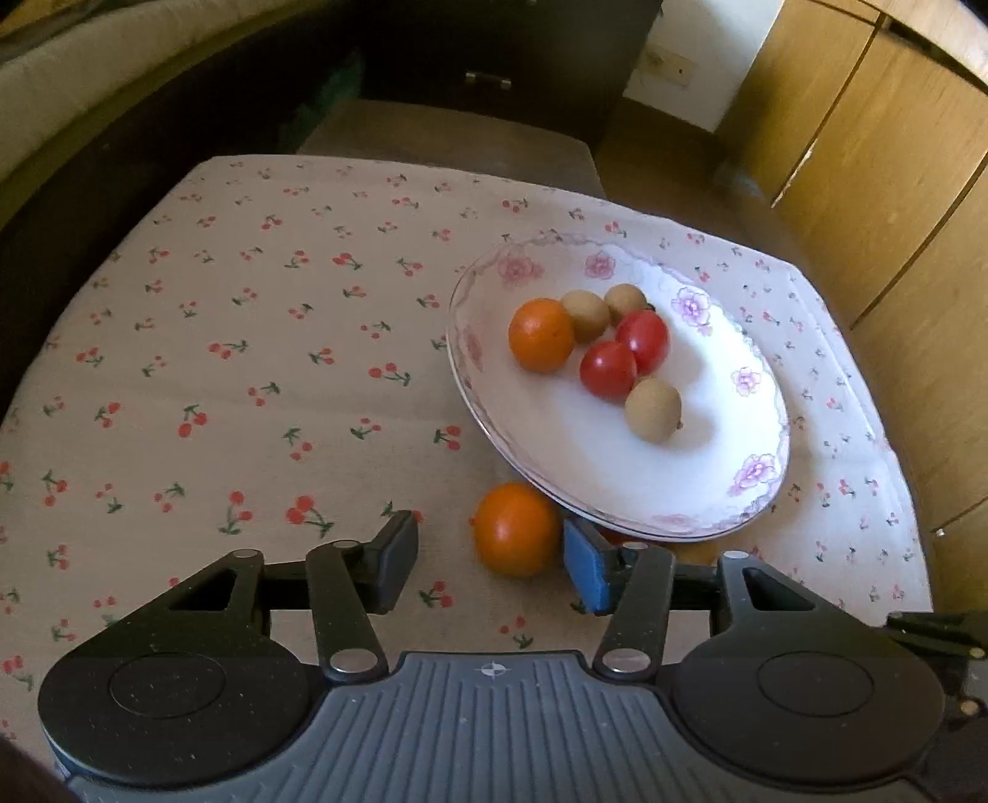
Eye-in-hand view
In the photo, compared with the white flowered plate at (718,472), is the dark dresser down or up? up
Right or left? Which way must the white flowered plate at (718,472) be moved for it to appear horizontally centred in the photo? left
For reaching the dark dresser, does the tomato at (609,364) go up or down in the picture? up
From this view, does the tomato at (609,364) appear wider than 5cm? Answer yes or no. no
